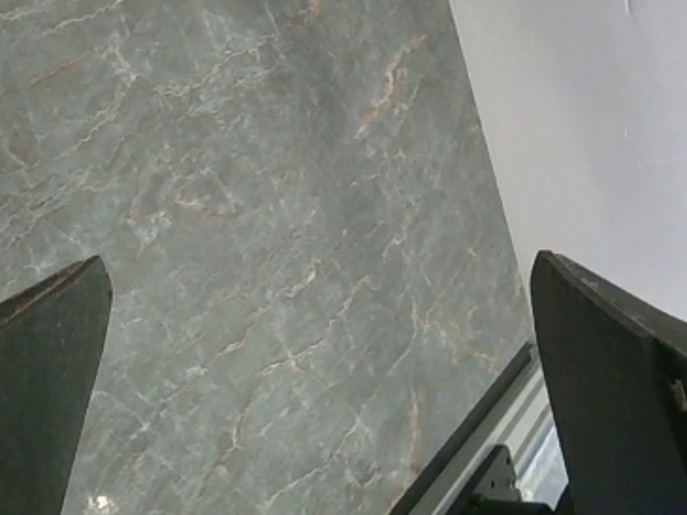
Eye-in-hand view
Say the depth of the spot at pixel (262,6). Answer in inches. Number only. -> 19.3
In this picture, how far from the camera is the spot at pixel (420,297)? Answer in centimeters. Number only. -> 62.2
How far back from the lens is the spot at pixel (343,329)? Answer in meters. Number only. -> 0.523
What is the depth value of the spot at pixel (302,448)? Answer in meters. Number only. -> 0.469
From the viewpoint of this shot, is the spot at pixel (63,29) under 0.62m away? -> Yes.
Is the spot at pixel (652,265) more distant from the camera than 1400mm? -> No.
